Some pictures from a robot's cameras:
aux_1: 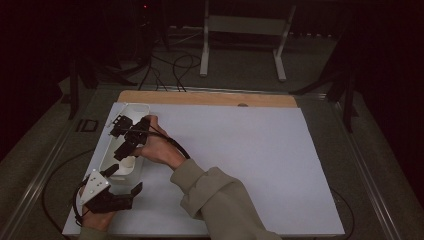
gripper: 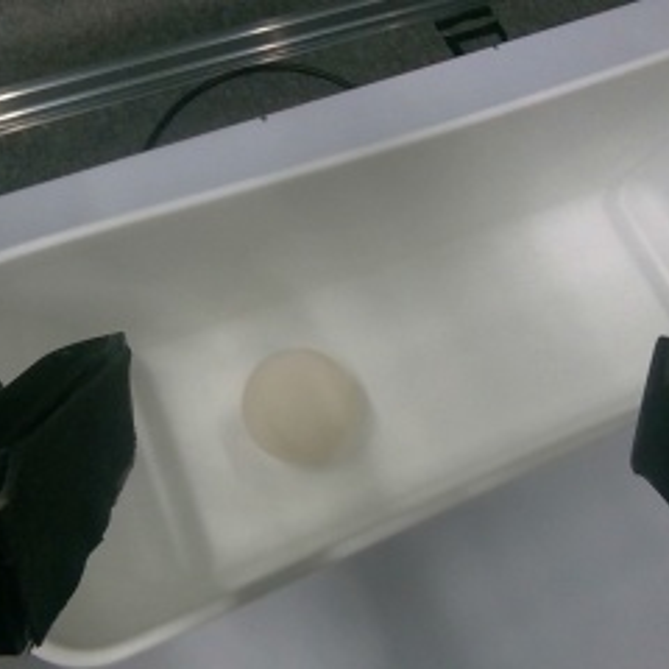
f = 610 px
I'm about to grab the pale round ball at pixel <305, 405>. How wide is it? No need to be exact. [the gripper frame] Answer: 5 cm.
